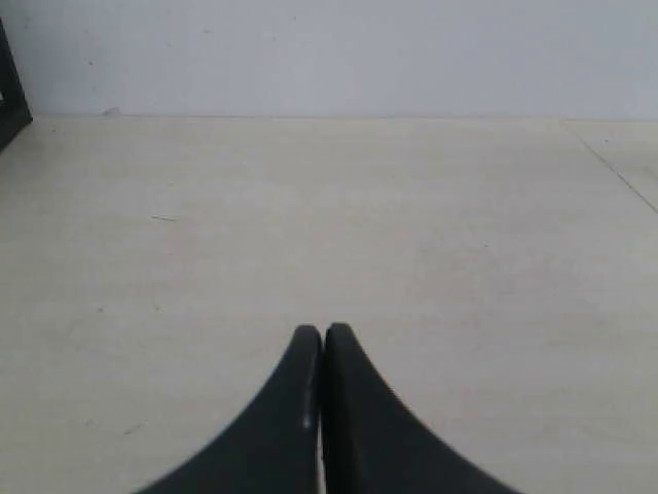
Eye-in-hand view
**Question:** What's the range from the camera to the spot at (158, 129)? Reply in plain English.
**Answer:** Measured from the camera, the spot at (158, 129) is 63.0 cm away.

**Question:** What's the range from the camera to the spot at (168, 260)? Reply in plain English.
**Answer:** Measured from the camera, the spot at (168, 260) is 41.9 cm away.

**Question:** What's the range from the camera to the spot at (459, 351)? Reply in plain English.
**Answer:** Measured from the camera, the spot at (459, 351) is 34.8 cm away.

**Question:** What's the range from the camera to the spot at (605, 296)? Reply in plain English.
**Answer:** Measured from the camera, the spot at (605, 296) is 39.9 cm away.

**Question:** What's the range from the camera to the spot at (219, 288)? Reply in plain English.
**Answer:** Measured from the camera, the spot at (219, 288) is 39.3 cm away.

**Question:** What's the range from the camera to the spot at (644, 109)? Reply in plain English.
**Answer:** Measured from the camera, the spot at (644, 109) is 67.7 cm away.

